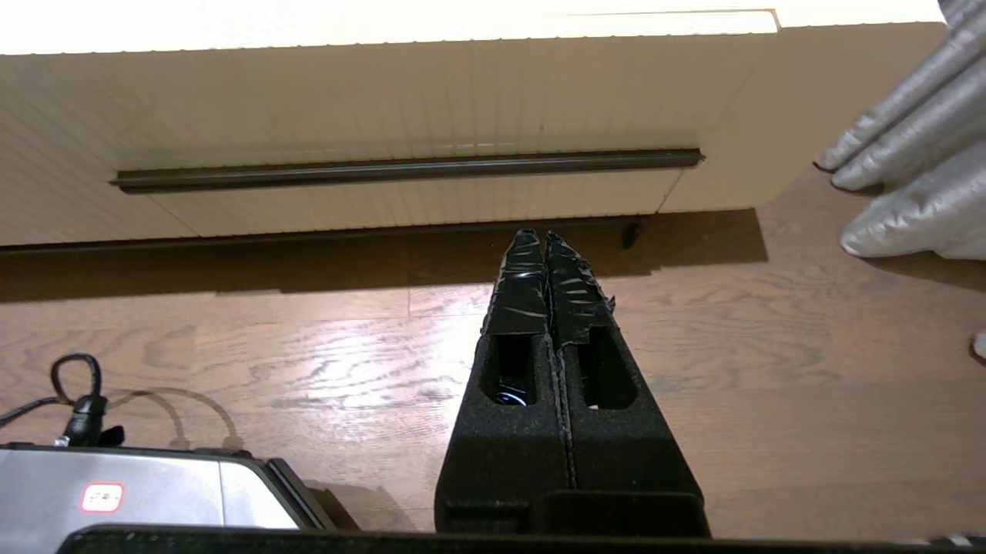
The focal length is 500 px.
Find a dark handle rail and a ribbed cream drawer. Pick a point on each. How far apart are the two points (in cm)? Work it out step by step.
Dark handle rail: at (408, 169), depth: about 49.8 cm
Ribbed cream drawer: at (401, 115), depth: about 43.2 cm
Difference across the image: about 3.3 cm
Depth difference = 49.8 - 43.2 = 6.6 cm
Straight-line distance = sqrt(difference across the image^2 + depth difference^2) = sqrt(3.3^2 + 6.6^2) = 7.4 cm
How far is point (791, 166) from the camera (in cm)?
55.4
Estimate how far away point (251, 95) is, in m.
0.395
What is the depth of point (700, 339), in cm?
71.8
